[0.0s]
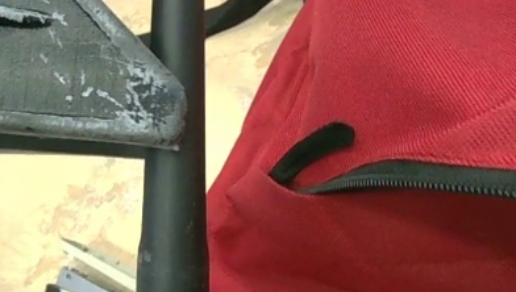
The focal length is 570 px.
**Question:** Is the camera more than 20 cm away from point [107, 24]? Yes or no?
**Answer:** no

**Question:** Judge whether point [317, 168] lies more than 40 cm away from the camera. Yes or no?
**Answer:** no

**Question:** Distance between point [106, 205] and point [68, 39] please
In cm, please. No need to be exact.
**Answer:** 37

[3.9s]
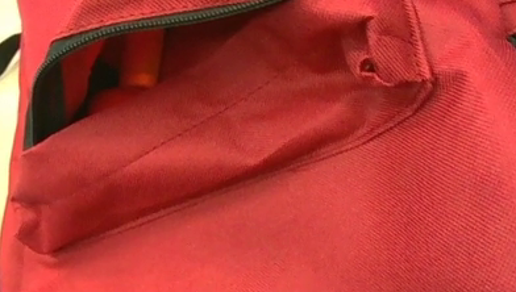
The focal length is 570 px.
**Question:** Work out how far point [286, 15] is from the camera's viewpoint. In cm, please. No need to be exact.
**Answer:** 22

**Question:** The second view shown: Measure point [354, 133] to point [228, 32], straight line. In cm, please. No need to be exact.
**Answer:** 7

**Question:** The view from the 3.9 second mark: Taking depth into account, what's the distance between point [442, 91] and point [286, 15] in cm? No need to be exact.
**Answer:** 6

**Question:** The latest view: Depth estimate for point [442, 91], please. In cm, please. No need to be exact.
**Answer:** 21

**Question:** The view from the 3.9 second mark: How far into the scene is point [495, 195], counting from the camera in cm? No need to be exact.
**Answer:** 19

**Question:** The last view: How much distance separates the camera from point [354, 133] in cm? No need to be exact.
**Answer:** 23

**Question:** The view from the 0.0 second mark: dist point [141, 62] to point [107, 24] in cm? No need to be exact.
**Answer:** 1

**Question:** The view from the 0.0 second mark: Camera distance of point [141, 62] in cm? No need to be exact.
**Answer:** 12

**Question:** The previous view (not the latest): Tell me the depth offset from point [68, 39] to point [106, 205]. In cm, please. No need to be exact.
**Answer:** 35

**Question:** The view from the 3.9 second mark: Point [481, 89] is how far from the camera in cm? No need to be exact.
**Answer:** 20

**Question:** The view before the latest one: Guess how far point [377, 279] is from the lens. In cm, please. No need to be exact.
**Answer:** 21

